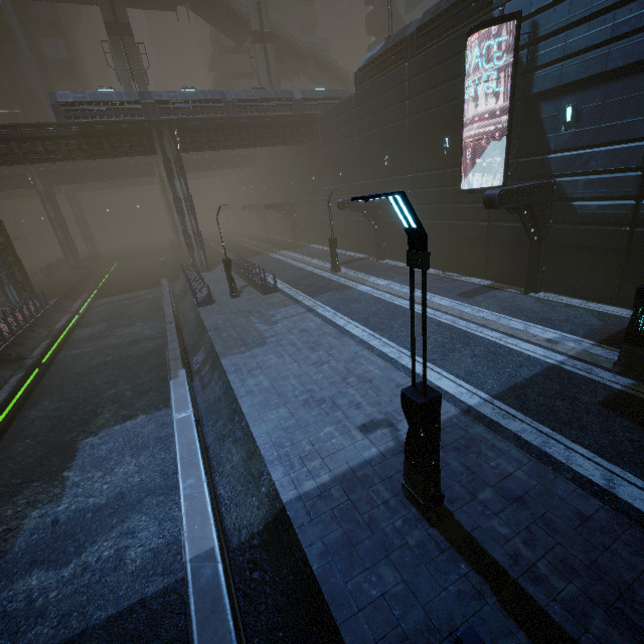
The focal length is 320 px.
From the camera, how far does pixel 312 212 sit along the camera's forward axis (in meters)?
35.3

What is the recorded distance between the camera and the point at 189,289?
23766mm

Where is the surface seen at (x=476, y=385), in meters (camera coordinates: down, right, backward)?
(1.85, 4.48, -9.34)

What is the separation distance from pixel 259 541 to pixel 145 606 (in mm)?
2292

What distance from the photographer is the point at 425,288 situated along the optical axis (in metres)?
4.51

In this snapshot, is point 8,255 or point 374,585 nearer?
point 374,585

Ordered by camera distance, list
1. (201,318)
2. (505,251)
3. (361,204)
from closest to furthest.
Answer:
(505,251)
(201,318)
(361,204)

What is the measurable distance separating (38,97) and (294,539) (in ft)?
185

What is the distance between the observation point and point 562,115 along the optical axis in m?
12.7

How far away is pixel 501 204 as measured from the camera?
1247 centimetres

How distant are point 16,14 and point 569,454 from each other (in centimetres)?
6307

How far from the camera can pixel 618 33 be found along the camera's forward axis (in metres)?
10.7

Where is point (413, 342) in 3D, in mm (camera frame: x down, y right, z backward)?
(326, 1441, -5094)

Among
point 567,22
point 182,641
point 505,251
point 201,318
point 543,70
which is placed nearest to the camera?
point 182,641

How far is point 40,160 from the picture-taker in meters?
23.3

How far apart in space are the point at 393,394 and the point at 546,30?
15168 mm

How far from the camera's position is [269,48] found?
35531 mm

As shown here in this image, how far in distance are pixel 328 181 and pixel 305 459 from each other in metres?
28.6

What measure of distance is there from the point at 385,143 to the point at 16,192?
5621 cm

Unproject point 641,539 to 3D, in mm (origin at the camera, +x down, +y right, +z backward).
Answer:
(3496, 5128, -5168)

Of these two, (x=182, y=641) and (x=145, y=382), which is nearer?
(x=182, y=641)

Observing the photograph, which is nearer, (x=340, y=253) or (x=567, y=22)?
(x=567, y=22)

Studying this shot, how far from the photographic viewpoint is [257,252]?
37344mm
